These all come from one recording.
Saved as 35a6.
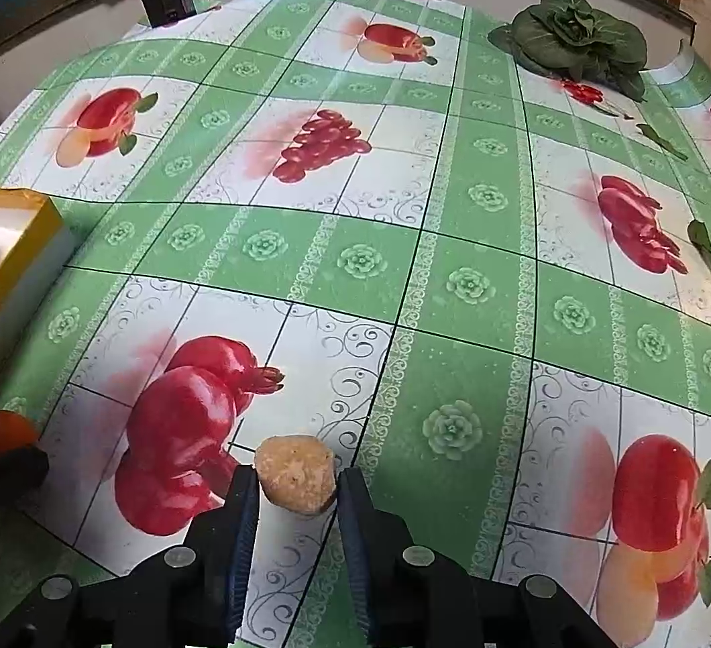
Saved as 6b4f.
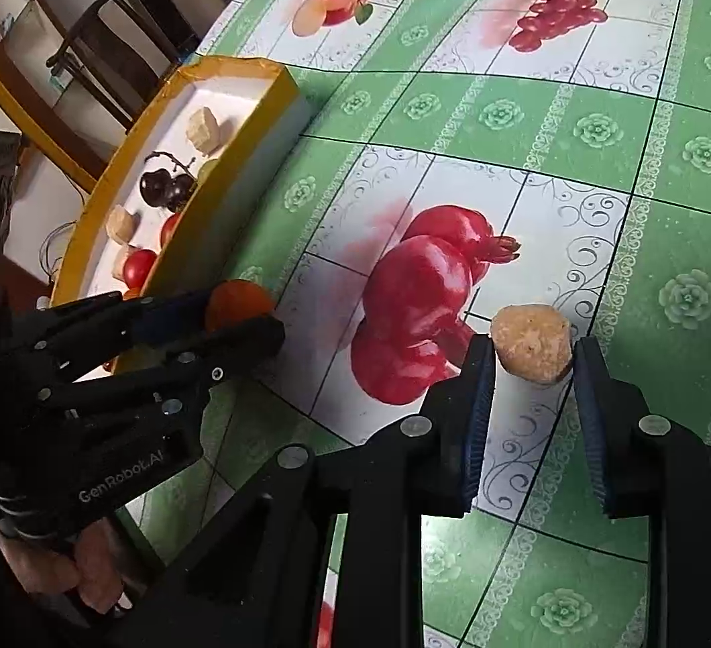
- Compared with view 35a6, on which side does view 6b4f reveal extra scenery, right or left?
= left
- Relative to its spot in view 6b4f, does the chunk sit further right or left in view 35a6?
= left
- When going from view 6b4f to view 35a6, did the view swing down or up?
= up
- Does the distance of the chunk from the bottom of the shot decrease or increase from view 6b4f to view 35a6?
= decrease
